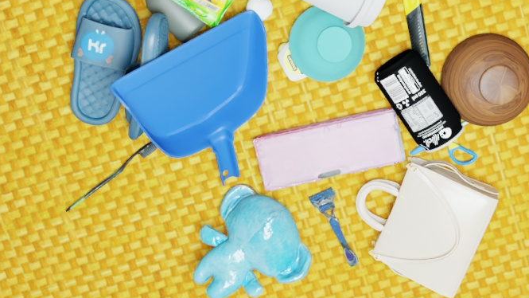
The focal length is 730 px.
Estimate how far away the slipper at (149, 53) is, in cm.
108.9
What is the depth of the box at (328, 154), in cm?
115.8
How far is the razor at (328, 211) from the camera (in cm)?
119.2
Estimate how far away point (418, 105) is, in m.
1.077
